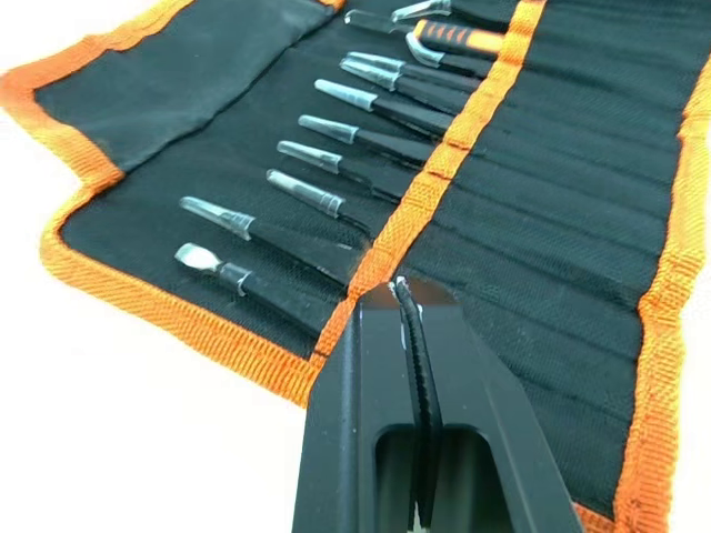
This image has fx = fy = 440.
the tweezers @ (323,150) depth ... 13.8 cm
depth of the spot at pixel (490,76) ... 15.5 cm
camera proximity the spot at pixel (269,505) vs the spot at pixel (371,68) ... The spot at pixel (269,505)
